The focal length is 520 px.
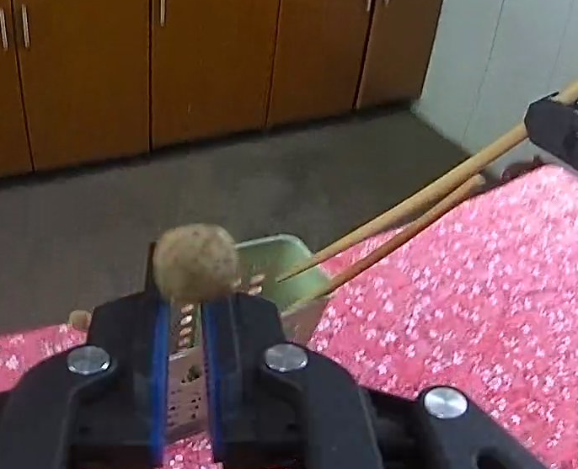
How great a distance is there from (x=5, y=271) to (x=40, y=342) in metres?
0.96

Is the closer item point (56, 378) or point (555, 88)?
point (56, 378)

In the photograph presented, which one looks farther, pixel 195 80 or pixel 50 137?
pixel 195 80

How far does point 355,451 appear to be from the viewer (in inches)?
2.46

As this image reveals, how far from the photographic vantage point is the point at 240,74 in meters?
1.59

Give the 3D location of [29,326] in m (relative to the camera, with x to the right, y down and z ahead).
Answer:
(-0.605, 0.243, 1.125)

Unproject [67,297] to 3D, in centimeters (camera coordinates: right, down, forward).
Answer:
(-54.4, 17.4, 121.4)

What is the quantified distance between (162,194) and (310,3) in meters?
0.77

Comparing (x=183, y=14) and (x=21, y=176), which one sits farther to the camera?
(x=21, y=176)

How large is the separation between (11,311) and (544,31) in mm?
1822

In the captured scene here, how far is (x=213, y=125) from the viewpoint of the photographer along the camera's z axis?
168.1cm

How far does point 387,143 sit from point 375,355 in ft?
5.23

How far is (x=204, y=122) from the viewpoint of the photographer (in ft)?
5.43

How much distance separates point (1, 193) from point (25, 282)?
39.1 cm

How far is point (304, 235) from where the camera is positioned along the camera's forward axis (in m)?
1.53

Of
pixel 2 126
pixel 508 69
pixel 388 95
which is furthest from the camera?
pixel 388 95

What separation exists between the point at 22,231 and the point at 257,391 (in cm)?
146.2

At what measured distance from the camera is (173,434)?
1.229 ft

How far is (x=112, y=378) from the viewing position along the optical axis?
73 mm

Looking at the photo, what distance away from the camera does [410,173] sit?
6.049 ft

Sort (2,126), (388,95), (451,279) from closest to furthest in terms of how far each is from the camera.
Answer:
1. (451,279)
2. (2,126)
3. (388,95)

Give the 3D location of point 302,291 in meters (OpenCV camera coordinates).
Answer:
(0.010, 0.039, 0.351)

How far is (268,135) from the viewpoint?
1.89 metres
